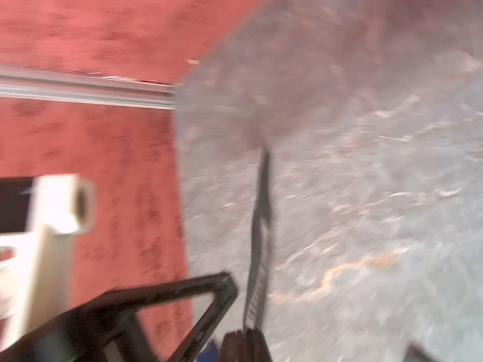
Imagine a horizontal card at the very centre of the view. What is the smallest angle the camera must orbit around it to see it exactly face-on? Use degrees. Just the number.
55

